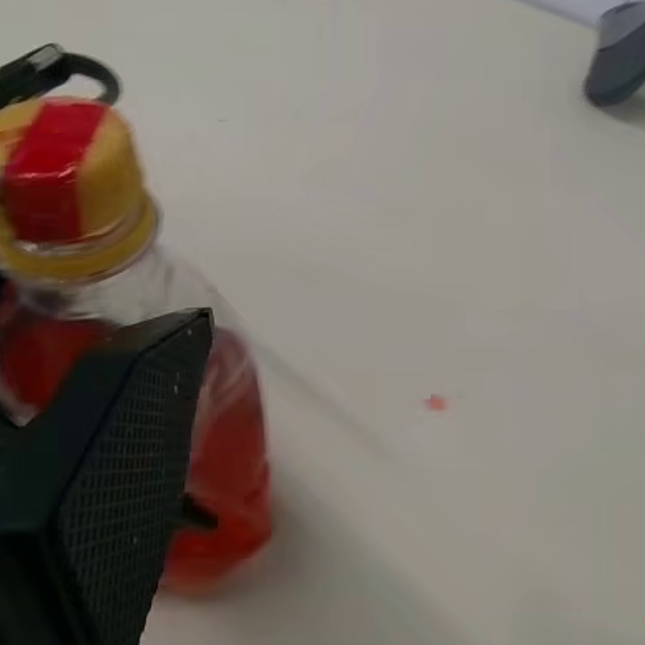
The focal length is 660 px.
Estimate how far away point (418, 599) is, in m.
0.220
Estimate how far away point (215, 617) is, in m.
0.208
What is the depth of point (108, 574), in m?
0.065
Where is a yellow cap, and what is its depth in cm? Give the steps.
Position in the image: (65, 206)
Endpoints: (33, 102), (86, 277)
Size in pixels = sqrt((86 - 33)**2 + (277 - 102)**2) = 183 px
Real size ~ 3.2 cm
Depth = focal length * real size / size in pixels = 660 * 3.2 / 183 = 11.5 cm
